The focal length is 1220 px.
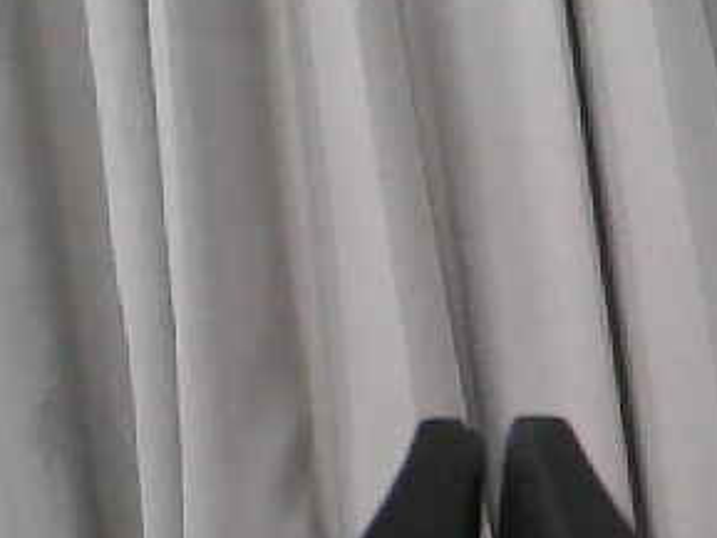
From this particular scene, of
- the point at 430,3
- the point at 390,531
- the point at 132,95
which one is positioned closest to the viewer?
the point at 390,531

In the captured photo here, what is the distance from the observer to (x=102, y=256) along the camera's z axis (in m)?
0.72

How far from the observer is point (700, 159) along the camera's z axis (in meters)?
0.69

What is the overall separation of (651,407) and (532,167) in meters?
0.16

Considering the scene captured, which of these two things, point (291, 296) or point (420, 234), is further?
point (291, 296)

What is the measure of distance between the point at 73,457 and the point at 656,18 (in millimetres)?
411

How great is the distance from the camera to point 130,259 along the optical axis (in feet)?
2.25

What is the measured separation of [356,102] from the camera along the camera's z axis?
0.68m

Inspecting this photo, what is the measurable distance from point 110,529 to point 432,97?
30.8cm

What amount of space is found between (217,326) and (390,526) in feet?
2.01

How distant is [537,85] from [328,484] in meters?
0.27

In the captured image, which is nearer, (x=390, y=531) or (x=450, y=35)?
(x=390, y=531)

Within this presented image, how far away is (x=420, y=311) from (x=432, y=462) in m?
0.59

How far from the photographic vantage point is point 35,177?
709mm

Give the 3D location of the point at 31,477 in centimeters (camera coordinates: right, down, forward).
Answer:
(-17.7, 11.2, 71.3)

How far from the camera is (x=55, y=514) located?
0.72 m

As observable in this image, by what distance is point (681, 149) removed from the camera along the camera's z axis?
0.68 meters

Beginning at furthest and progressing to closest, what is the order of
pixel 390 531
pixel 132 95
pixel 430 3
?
1. pixel 430 3
2. pixel 132 95
3. pixel 390 531

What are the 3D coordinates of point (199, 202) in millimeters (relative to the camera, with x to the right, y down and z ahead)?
(-87, -38, 691)

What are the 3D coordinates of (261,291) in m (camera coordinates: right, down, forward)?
(-0.056, 0.012, 0.727)

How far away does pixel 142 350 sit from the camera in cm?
69.3

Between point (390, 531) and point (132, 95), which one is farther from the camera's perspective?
point (132, 95)

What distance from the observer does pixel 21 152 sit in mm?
704
